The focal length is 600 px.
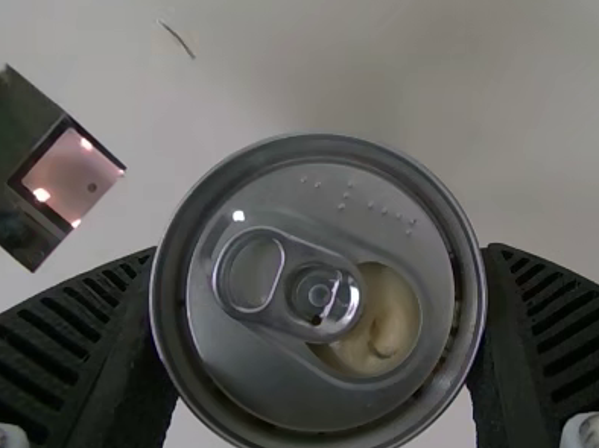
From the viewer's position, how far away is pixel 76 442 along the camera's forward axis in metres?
0.077

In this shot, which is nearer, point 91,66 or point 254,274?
point 254,274

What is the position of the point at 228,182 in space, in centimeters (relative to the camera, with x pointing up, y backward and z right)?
(0.7, -10.2, -1.2)

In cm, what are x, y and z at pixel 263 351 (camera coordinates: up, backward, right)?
(-2.1, -9.8, -0.6)

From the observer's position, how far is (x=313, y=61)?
0.258 meters

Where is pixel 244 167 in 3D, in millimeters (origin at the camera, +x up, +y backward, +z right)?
(9, -102, -9)

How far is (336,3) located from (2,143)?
0.153 metres

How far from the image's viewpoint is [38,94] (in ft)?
0.871

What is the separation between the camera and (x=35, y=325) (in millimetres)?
97

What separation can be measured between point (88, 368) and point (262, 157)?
0.042m

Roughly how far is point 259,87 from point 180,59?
0.036m

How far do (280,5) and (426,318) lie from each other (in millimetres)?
200

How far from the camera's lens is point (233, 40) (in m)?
0.261

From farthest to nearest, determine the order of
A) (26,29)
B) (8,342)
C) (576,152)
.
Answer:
(26,29)
(576,152)
(8,342)

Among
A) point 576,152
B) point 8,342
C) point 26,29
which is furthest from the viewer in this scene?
point 26,29

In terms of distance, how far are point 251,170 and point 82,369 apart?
0.040 metres

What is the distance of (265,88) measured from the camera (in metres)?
0.259

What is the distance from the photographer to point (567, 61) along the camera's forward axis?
251 millimetres

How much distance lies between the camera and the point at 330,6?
0.260m

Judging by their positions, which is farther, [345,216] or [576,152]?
[576,152]

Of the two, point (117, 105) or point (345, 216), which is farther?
point (117, 105)

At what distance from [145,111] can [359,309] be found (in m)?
0.193

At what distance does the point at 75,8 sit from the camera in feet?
0.877
